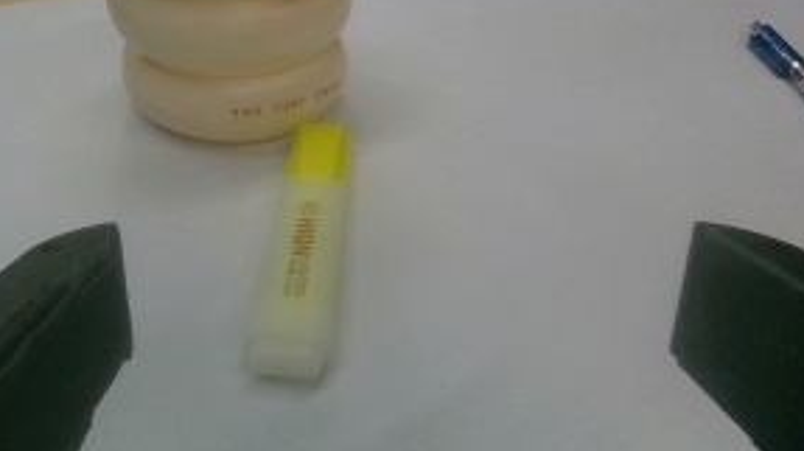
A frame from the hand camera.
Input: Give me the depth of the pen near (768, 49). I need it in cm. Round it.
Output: 35
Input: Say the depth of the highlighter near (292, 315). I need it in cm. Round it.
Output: 18
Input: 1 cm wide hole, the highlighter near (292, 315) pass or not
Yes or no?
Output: No.
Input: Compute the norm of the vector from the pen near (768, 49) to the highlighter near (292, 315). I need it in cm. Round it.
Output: 34
